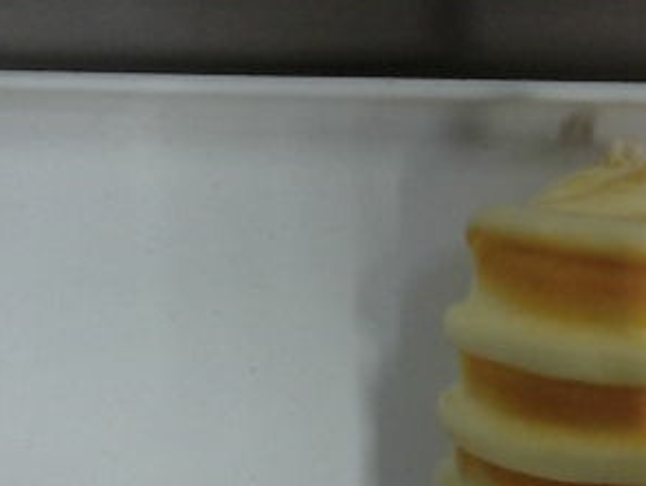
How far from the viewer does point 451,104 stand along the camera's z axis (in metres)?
0.181

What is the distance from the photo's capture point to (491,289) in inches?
6.53

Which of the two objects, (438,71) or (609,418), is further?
(438,71)

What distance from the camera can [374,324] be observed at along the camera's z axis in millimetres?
195

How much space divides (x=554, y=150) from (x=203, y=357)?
0.079 meters

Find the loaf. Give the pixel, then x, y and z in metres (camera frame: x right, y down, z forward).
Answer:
(625, 476), at (0.046, 0.035, 0.152)

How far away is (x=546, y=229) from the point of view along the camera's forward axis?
0.157m

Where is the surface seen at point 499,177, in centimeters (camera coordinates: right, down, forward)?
(3.2, -1.2, 18.3)

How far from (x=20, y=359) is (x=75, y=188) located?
3.9cm

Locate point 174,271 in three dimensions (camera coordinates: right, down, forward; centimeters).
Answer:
(-2.9, 0.6, 20.0)

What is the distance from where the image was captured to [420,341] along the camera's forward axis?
0.195 m

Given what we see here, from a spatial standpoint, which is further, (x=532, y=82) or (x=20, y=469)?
(x=20, y=469)

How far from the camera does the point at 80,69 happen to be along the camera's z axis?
0.194 metres

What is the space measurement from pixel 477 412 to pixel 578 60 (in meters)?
0.064

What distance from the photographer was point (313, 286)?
19.6 centimetres

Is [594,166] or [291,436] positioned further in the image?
[291,436]

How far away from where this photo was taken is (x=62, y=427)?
0.213m

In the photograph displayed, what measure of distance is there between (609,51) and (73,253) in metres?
0.108
